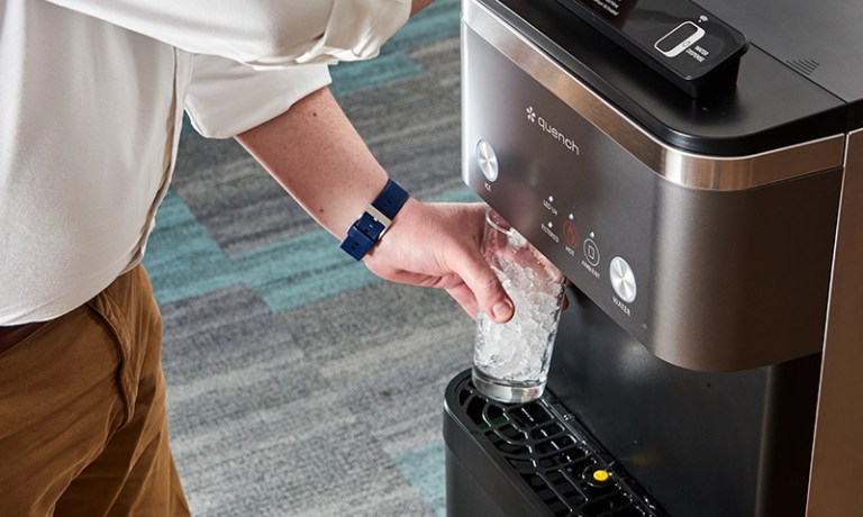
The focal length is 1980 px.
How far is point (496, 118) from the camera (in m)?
1.329
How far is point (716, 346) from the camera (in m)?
1.198
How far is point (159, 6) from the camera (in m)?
1.240
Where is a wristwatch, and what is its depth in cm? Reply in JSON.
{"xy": [374, 220], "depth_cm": 153.8}
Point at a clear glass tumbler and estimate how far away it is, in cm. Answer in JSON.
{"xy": [532, 319], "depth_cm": 143.5}
